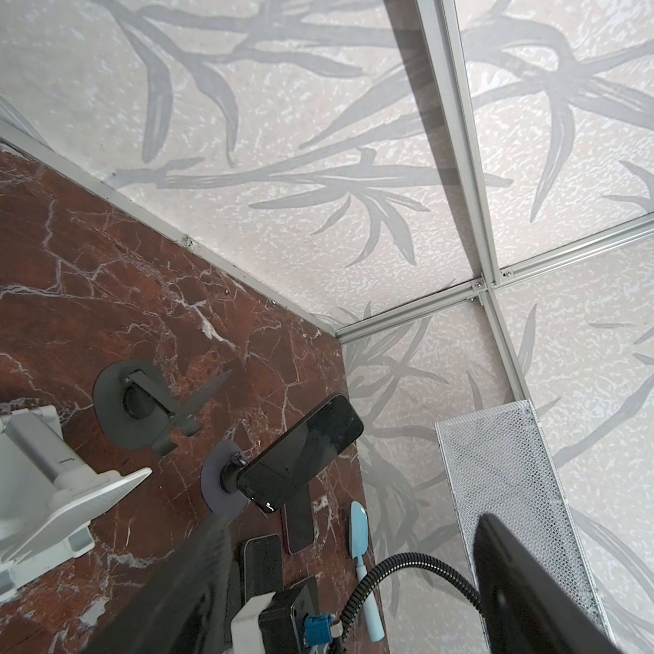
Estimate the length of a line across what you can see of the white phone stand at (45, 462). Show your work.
Physical size ≈ 10.8 cm
Opposite edges: (33, 410), (69, 558)
Size in pixels = √((69 - 33)² + (558 - 410)²) = 152 px
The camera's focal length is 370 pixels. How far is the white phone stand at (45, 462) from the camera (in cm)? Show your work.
Depth = focal length × physical size / size in pixels = 370 × 10.8 / 152 = 26.3 cm
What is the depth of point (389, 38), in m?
0.362
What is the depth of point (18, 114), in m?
0.352
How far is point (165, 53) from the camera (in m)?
0.335
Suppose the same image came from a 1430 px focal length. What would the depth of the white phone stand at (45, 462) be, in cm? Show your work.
Depth = focal length × physical size / size in pixels = 1430 × 10.8 / 152 = 101.6 cm
